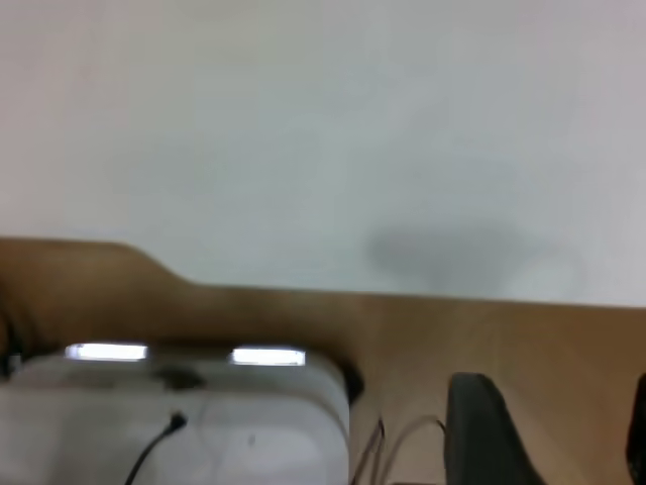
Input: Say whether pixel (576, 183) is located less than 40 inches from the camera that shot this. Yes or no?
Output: yes
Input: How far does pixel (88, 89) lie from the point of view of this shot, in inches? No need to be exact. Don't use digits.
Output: seventeen inches
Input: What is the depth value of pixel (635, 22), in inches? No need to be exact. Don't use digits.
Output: sixteen inches
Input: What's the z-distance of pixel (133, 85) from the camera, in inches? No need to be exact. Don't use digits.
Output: seventeen inches
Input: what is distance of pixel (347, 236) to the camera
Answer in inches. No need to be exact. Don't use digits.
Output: seventeen inches
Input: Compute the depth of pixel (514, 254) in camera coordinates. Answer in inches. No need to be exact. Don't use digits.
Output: sixteen inches
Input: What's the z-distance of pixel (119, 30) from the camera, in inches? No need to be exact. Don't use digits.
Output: seventeen inches
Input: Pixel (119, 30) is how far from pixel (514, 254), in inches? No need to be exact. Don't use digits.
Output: twelve inches
